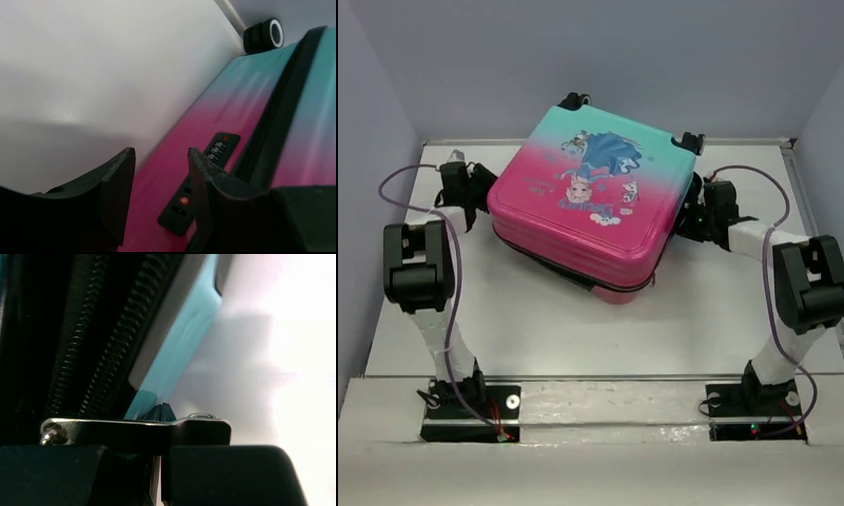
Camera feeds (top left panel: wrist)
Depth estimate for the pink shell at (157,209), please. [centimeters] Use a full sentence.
The pink shell at (157,209) sits 16.2 centimetres from the camera.

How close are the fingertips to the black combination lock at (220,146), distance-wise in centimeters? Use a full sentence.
The straight-line distance between the gripper tips and the black combination lock at (220,146) is 6.1 centimetres.

